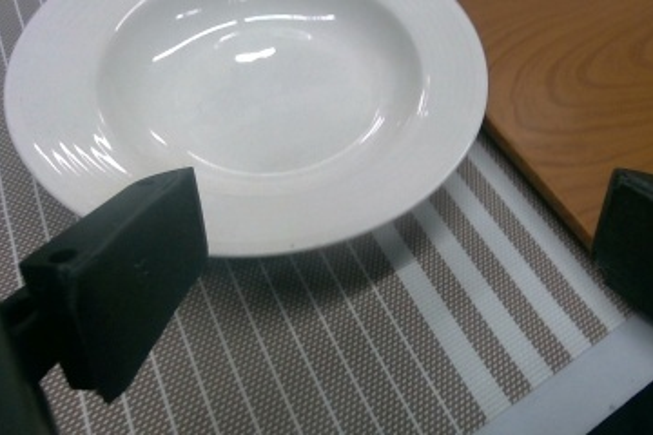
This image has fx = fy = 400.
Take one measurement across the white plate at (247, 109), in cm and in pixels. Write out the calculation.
Actual size: about 18.9 cm
Opposite edges: (9, 128), (477, 128)
Size in the image = 477 - 9 = 468 px
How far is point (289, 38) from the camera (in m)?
0.22
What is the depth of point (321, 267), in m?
0.17
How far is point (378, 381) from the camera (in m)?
0.15
